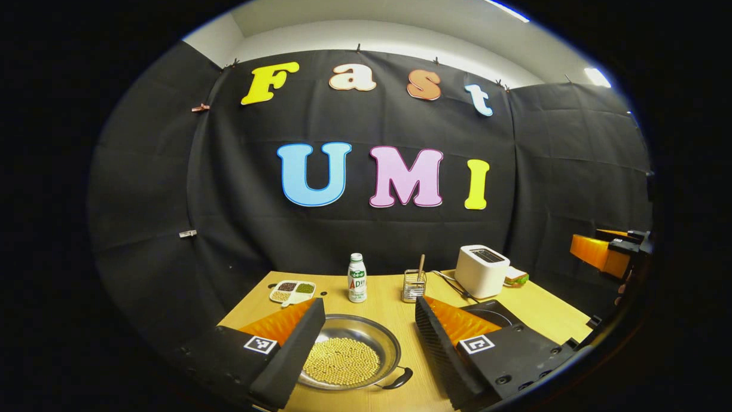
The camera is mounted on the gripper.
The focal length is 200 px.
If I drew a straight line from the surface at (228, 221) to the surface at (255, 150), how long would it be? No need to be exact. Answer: ~0.40 meters
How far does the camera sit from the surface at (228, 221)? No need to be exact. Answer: ~0.74 meters
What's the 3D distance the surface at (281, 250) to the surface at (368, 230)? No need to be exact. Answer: ~0.41 meters
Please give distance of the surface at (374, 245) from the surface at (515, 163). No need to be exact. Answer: ~1.00 meters
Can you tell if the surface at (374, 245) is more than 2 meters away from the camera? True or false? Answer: False
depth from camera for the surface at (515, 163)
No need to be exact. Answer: ~0.88 meters
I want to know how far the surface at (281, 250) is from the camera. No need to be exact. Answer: ~0.79 meters
